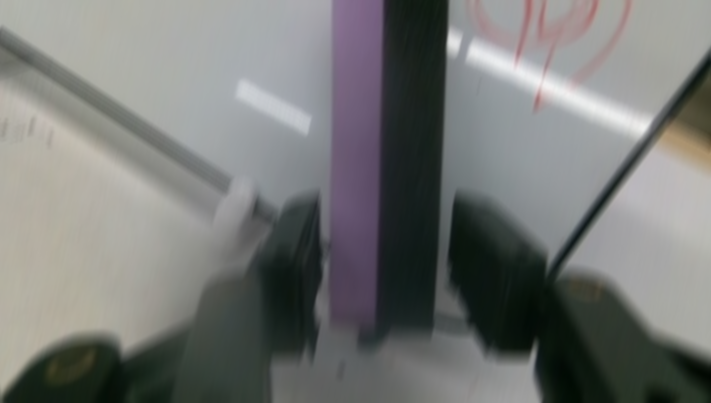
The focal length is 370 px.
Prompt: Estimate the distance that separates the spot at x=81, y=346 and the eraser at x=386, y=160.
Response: My estimate is 2.5 inches.

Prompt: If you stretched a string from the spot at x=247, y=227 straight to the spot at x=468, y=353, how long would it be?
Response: Close to 4.4 inches.

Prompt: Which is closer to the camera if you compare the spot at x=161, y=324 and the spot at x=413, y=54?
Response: Looks like the spot at x=413, y=54.

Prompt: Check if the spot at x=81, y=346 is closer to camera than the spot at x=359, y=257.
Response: Yep

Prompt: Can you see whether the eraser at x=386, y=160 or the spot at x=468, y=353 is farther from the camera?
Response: The spot at x=468, y=353, I'd say.

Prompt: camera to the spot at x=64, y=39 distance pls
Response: 6.5 inches.

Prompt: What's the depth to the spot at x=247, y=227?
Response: The spot at x=247, y=227 sits about 6.0 inches away.

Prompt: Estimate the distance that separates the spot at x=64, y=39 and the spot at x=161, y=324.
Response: Close to 5.4 inches.

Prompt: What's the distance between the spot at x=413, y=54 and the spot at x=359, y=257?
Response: Straight line: 1.8 inches.

